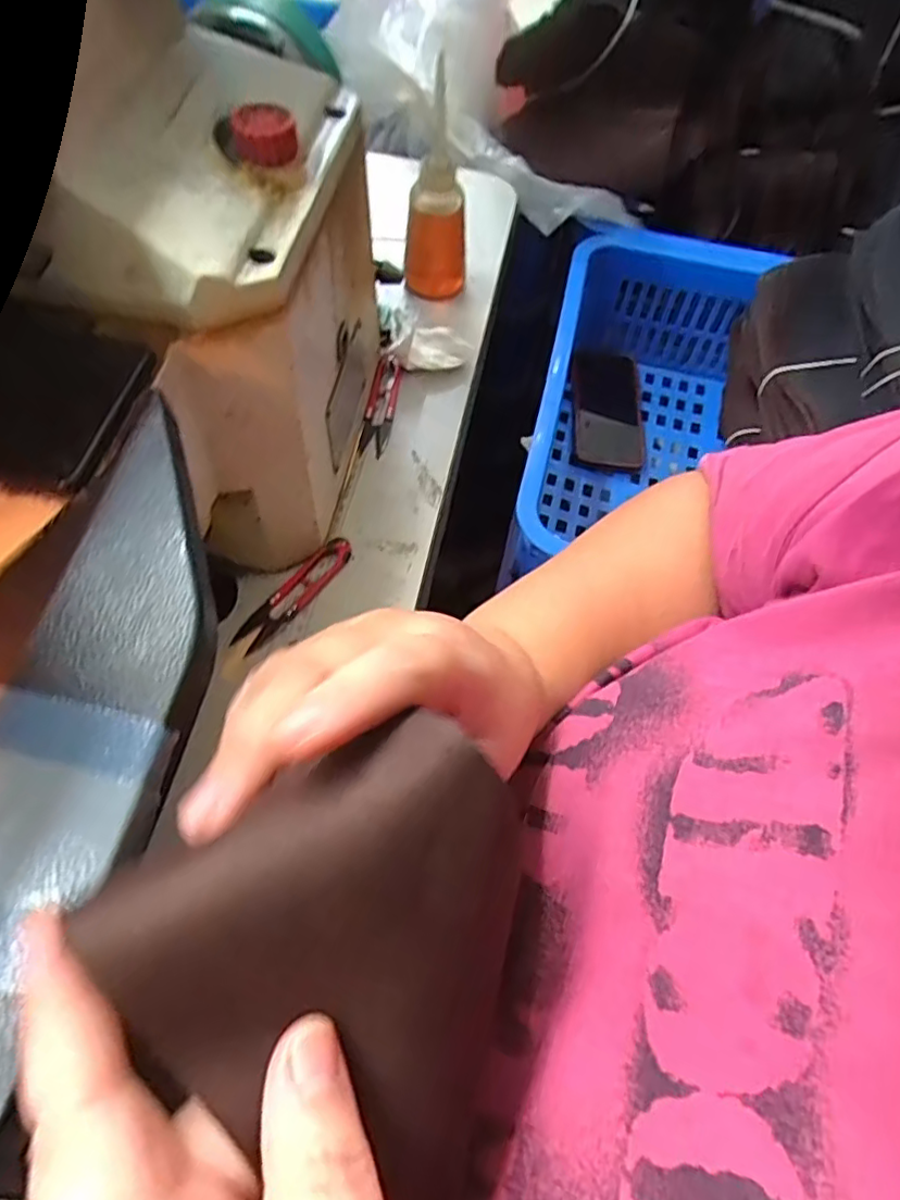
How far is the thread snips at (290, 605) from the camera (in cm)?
43.9
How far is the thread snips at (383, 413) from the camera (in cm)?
52.2
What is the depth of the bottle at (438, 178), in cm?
52.8
